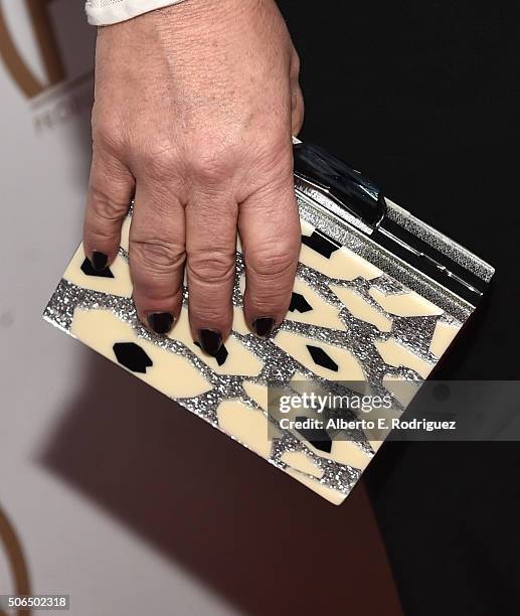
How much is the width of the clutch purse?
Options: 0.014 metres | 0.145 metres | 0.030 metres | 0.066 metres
0.145 metres

